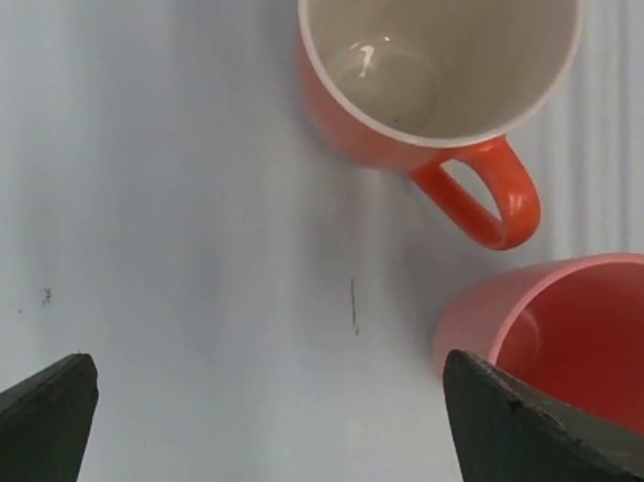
- Using depth, how far is the spot at (295, 199) from the spot at (607, 190)?
- Approximately 14.1 centimeters
- Using depth, how far is the spot at (112, 370) from the spot at (309, 219)?
- Approximately 11.2 centimeters
- Using depth, how far is the spot at (420, 266) from the spot at (11, 39)?
- Approximately 20.9 centimeters
- Find the depth of the spot at (112, 370).
- Approximately 26.5 centimeters
- Range to the spot at (420, 266)?
- Approximately 28.0 centimeters
- quick q: the spot at (607, 190) under 70 centimeters from the cam?
- Yes
- Estimate the distance from the camera to the spot at (295, 199).
- Approximately 27.7 centimeters
- Checking: how far is the spot at (61, 169) from my camera right now?
- Approximately 26.8 centimeters
